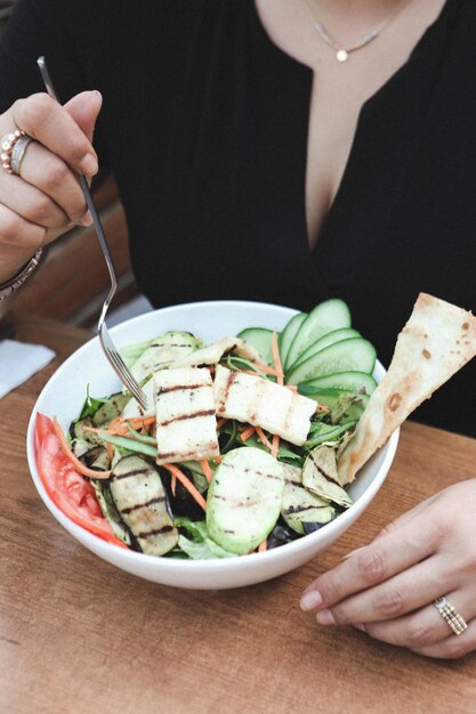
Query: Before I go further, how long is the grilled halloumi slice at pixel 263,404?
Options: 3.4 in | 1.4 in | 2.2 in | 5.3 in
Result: 2.2 in
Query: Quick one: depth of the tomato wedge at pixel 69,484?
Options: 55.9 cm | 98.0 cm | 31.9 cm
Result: 55.9 cm
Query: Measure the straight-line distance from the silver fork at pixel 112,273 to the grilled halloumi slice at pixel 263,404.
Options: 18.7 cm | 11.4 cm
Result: 11.4 cm
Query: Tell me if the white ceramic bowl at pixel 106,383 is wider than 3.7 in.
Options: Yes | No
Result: Yes
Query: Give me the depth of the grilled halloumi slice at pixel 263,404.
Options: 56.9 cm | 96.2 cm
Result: 56.9 cm
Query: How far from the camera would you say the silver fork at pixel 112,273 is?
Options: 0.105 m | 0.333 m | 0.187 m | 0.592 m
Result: 0.592 m
